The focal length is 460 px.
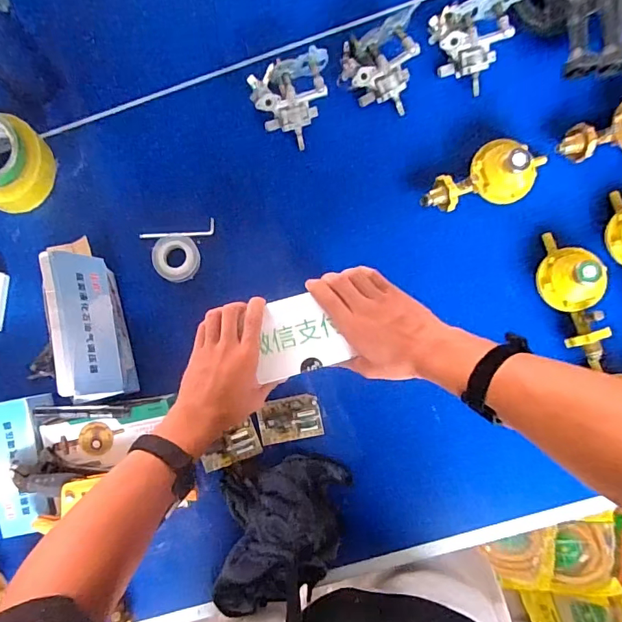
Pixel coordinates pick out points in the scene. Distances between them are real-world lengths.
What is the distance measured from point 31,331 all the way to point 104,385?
7.41 inches

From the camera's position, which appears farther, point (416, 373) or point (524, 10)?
point (524, 10)

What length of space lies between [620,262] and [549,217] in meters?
0.10

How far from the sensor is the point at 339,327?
0.55 meters

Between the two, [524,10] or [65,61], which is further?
[524,10]

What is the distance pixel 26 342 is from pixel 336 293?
1.475ft

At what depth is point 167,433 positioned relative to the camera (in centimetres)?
43.4

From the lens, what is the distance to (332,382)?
65.7 cm

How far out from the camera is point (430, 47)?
2.265ft

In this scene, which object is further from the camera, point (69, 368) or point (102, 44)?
point (102, 44)

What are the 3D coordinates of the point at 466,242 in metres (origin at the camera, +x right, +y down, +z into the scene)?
(0.216, -0.090, 0.737)

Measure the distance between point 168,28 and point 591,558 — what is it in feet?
4.89

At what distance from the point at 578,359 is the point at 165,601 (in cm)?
67.7

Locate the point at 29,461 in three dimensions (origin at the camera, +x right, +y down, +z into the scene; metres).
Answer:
(-0.371, 0.198, 0.533)

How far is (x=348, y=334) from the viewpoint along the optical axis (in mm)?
541

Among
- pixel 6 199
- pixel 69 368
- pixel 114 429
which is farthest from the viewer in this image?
pixel 6 199

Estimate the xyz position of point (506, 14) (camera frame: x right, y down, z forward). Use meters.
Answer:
(0.238, -0.370, 0.696)

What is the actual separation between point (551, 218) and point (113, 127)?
621 millimetres

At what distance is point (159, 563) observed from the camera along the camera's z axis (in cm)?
60.8

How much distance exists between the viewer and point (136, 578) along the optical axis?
1.954 feet

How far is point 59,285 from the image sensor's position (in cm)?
50.8

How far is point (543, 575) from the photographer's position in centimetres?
125.5

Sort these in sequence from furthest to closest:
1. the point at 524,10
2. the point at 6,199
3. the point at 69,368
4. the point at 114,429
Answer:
1. the point at 524,10
2. the point at 6,199
3. the point at 114,429
4. the point at 69,368
